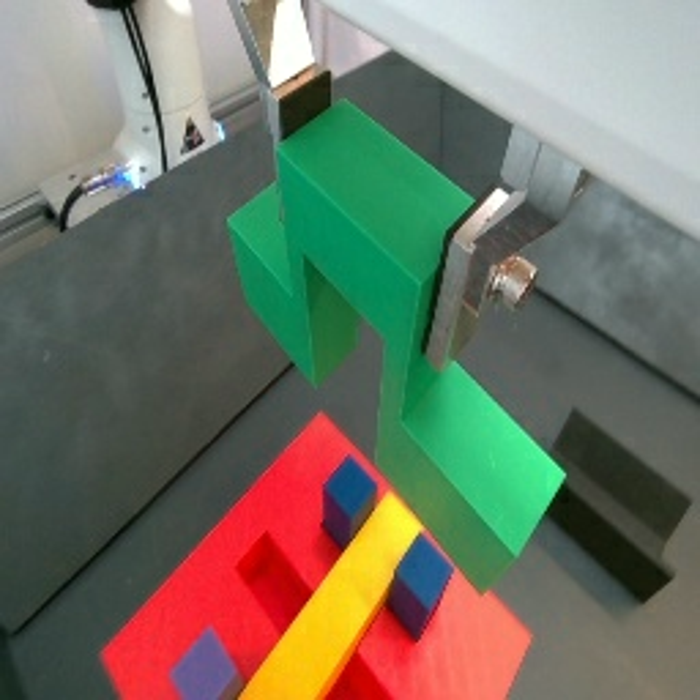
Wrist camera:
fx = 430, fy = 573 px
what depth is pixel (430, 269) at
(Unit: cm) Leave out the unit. 12.0
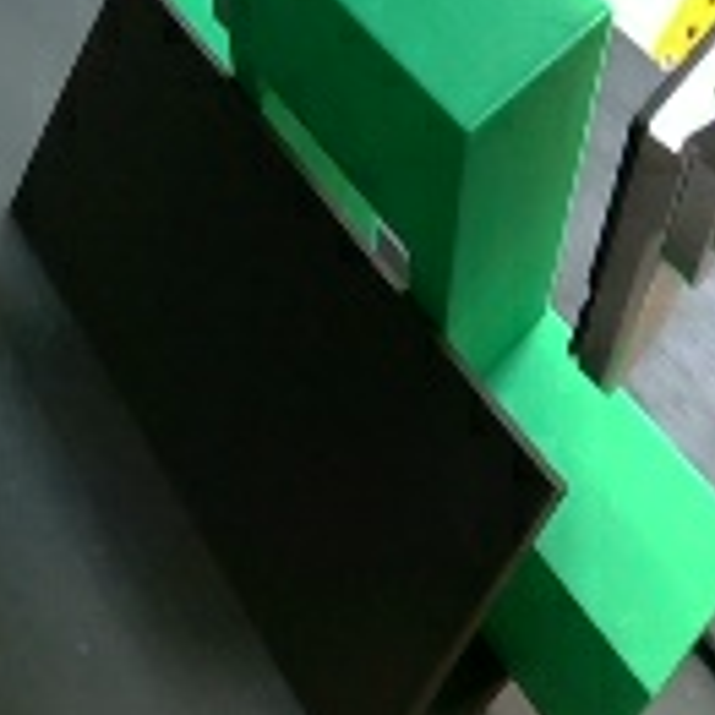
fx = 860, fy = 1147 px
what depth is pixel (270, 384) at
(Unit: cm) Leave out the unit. 14.9
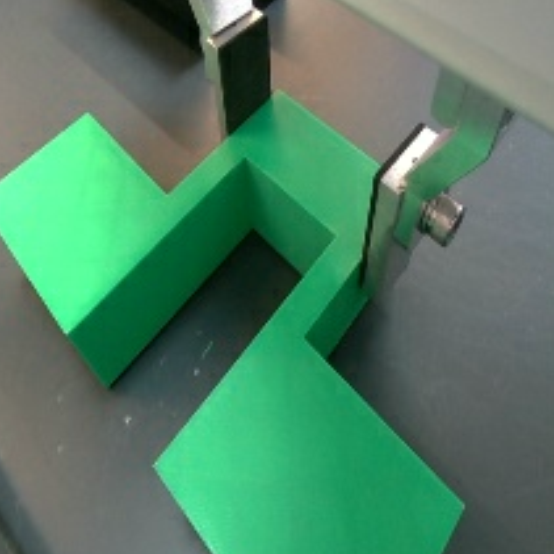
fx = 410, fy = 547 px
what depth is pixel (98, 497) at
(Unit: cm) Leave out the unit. 12.9
